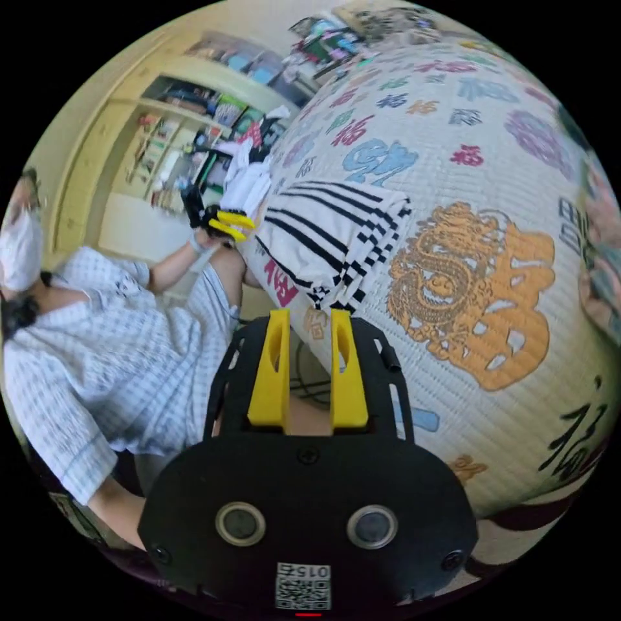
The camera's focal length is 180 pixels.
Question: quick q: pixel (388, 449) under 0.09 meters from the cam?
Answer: Yes.

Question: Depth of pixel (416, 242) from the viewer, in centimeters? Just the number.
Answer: 17.9

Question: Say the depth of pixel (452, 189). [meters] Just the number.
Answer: 0.144

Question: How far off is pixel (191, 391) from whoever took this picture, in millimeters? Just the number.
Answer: 285

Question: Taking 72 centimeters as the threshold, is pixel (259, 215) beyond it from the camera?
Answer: No.

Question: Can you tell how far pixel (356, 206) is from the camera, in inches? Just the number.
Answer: 8.6

